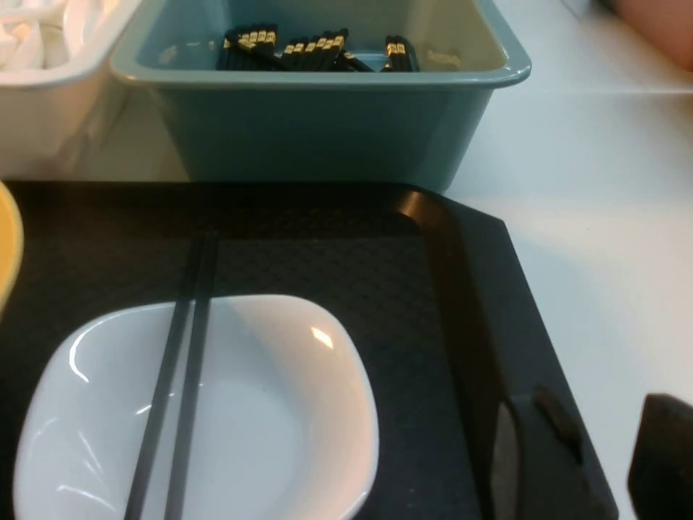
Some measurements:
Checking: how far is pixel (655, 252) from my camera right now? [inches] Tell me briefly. The depth of pixel (655, 252) is 14.7 in.
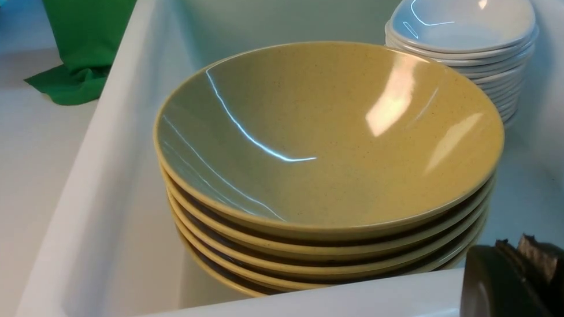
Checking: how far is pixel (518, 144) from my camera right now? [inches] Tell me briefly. The depth of pixel (518, 144) is 20.2 in.
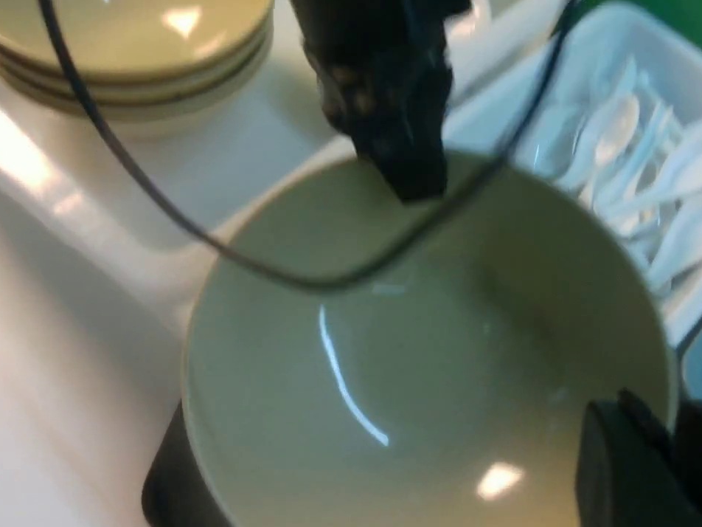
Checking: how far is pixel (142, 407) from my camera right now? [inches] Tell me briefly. The depth of pixel (142, 407) is 18.5 in.
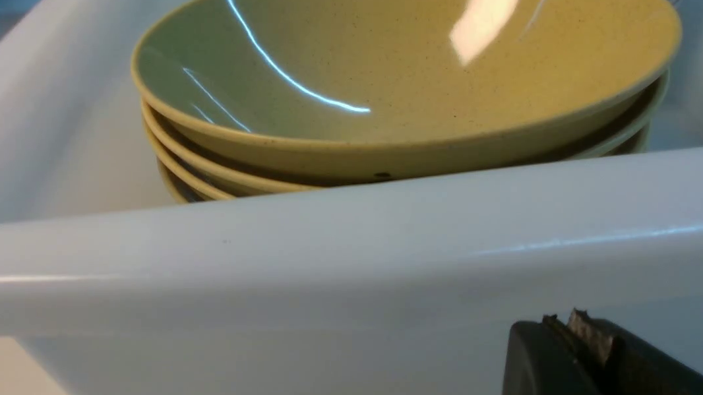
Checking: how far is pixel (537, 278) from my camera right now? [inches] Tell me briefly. The depth of pixel (537, 278) is 4.0 in.
